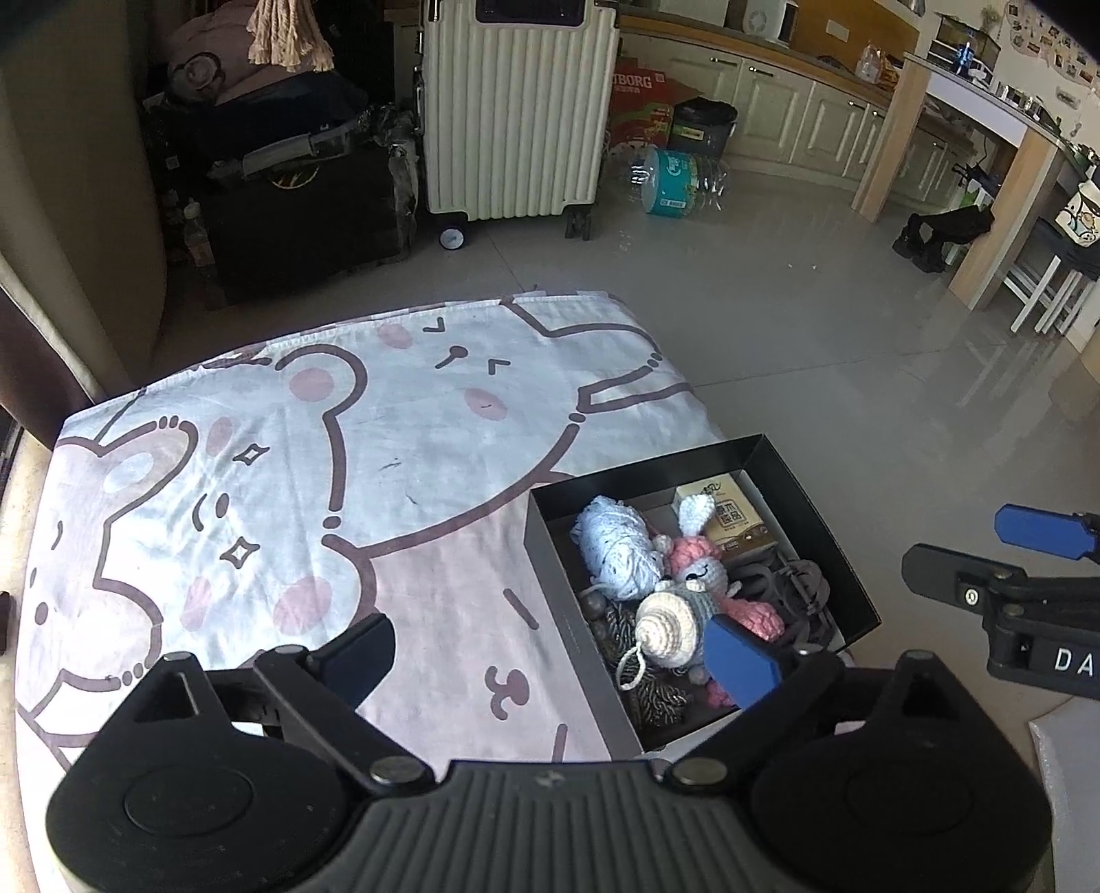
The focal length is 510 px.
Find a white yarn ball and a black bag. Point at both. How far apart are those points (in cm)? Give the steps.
White yarn ball: pixel (616, 550), depth ≈ 31.4 cm
Black bag: pixel (303, 207), depth ≈ 69.3 cm
Gap in the image plane ≈ 69.9 cm
Depth gap = 69.3 - 31.4 = 37.9 cm
Total distance = √(gap in the image plane² + depth gap²) = √(69.9² + 37.9²) = 79.5 cm
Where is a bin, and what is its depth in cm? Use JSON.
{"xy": [705, 128], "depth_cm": 106.2}
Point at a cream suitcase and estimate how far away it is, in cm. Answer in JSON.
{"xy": [516, 110], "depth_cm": 72.5}
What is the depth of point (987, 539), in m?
0.660
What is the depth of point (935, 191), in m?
1.671
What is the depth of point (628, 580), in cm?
30.5
